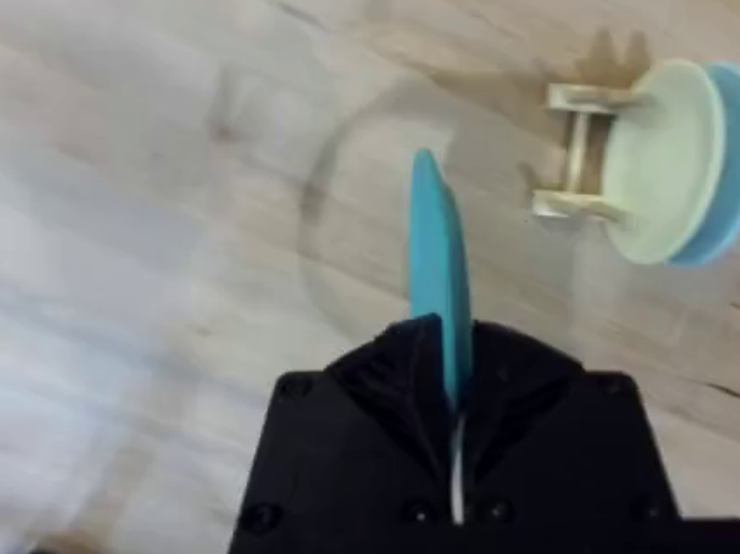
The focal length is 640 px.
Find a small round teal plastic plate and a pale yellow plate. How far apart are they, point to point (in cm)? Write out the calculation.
Small round teal plastic plate: at (732, 205), depth ≈ 32.6 cm
Pale yellow plate: at (667, 143), depth ≈ 35.1 cm
Offset across the image ≈ 4.5 cm
Depth offset = 35.1 - 32.6 = 2.5 cm
Distance = √(offset across the image² + depth offset²) = √(4.5² + 2.5²) = 5.1 cm
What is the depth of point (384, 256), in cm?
42.5
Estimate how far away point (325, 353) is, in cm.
43.7
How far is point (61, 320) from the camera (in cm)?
41.4
